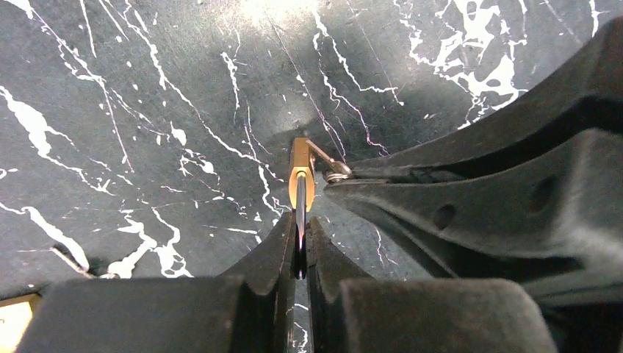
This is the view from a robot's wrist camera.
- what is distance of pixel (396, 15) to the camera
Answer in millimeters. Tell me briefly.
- Close to 160 millimeters.
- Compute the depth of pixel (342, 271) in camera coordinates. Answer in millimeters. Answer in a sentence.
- The depth is 80 millimeters.
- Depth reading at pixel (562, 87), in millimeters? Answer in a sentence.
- Its depth is about 70 millimeters.
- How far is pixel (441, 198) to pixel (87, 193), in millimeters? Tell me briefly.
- About 176 millimeters apart.
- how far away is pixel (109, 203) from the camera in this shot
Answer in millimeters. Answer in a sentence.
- It's 174 millimeters away.
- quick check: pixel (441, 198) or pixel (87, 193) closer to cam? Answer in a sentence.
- Pixel (441, 198) is the nearer one.
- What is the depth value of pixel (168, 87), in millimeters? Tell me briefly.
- Maybe 157 millimeters.
